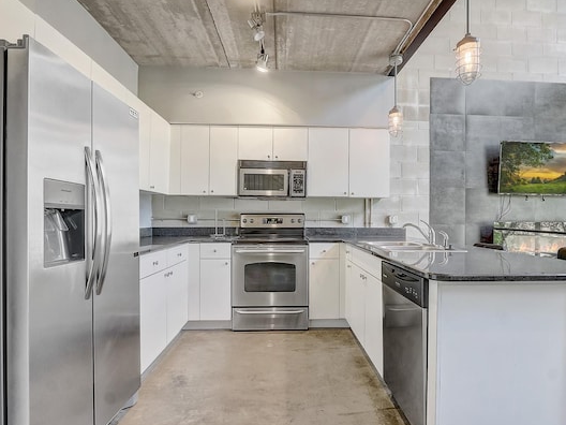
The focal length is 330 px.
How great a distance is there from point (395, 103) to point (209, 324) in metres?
3.10

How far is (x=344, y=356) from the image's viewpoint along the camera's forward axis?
8.92 feet

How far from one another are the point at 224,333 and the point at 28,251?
240 cm

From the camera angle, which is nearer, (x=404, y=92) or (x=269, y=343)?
(x=269, y=343)

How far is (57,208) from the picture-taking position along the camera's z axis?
144 cm

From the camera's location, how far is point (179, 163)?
3635 mm

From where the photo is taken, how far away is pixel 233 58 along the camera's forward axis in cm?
344

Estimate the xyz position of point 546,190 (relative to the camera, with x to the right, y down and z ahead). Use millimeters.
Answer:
(3163, -265, 3786)

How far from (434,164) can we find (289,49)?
2.15 meters

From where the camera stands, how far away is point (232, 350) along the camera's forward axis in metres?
2.91

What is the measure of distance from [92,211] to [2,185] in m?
0.36

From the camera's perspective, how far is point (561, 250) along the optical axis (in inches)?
103

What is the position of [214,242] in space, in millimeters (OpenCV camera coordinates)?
(-695, 304, 3431)

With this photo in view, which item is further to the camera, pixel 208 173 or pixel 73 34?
pixel 208 173

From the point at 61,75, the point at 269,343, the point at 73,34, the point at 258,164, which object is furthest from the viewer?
the point at 258,164

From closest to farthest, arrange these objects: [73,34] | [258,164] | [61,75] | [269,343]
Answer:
[61,75], [73,34], [269,343], [258,164]

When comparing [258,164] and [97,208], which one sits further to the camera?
[258,164]

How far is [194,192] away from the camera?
12.0 ft

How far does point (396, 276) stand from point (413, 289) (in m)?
0.25

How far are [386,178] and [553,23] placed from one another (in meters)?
3.05

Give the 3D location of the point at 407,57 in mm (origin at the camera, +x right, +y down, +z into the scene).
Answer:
(1240, -1533, 3202)

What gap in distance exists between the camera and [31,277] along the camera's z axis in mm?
1248

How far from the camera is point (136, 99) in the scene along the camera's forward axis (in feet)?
9.60
